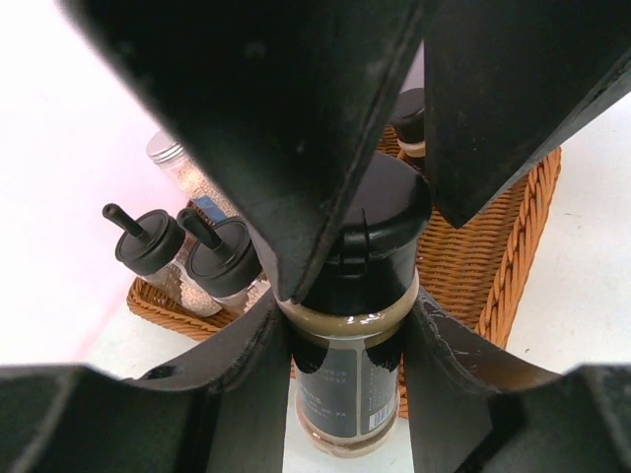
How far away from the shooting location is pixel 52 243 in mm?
545

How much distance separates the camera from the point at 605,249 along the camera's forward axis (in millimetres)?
286

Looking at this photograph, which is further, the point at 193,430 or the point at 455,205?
the point at 455,205

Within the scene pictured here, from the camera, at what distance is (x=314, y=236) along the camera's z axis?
0.06 m

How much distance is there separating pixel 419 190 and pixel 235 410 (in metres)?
0.06

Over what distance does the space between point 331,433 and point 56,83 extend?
567 millimetres

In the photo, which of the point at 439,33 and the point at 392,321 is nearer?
the point at 439,33

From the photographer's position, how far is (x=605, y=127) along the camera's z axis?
34.8 cm

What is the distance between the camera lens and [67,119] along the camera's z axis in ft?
1.80

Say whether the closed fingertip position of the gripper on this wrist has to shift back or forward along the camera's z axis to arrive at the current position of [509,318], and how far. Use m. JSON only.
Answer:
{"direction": "forward", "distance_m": 0.089}

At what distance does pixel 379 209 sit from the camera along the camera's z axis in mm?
91

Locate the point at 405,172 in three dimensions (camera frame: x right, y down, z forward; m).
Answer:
(0.022, -0.015, 0.101)

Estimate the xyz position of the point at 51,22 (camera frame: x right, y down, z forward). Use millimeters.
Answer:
(-312, -255, 531)

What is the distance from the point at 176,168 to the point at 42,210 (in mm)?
225

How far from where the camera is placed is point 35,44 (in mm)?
521

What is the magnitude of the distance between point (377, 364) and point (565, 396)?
82 millimetres

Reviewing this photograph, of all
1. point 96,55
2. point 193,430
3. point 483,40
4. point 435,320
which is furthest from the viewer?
point 96,55

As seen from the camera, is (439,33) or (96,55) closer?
(439,33)

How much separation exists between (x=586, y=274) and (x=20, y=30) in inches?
24.76

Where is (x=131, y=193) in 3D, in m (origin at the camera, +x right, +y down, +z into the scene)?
(-0.254, -0.060, 0.612)

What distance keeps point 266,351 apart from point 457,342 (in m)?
0.04

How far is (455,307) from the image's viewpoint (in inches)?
12.28

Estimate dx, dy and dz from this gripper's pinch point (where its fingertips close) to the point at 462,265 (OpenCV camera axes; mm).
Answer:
(107, 5, 184)

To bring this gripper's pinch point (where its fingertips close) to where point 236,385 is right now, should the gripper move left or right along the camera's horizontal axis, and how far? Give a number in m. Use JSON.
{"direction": "left", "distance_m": 0.024}

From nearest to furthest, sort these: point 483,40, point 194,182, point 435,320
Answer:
point 483,40 < point 435,320 < point 194,182

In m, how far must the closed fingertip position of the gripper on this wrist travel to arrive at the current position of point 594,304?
0.21

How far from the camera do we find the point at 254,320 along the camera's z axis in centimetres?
10.5
